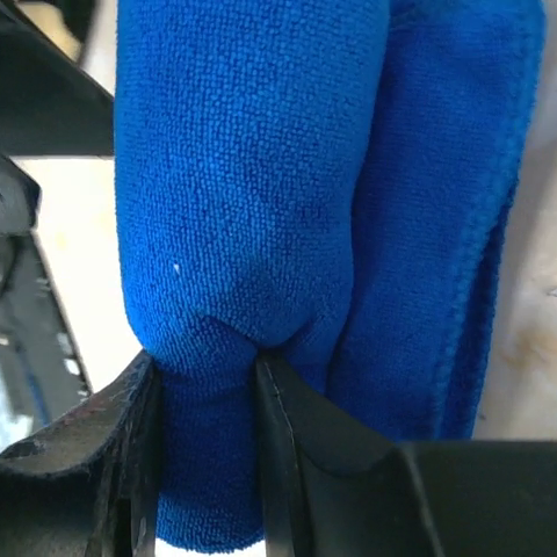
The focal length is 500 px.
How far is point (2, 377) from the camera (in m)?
0.38
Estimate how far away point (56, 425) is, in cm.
8.7
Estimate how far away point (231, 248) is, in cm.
10.6
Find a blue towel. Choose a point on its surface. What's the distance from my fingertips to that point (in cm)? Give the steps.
Where the fingertips would meet: pixel (215, 351), depth ~ 14.9 cm
Blue towel: pixel (322, 118), depth ~ 10.1 cm
Forward = object depth - fingertip depth = 10.1 - 14.9 = -4.8 cm
Right of the fingertips ~ 2.3 cm
Down from the fingertips ~ -5.3 cm
Straight-line distance = sqrt(forward**2 + right**2 + down**2) = sqrt((-4.8)**2 + 2.3**2 + (-5.3)**2) = 7.5 cm
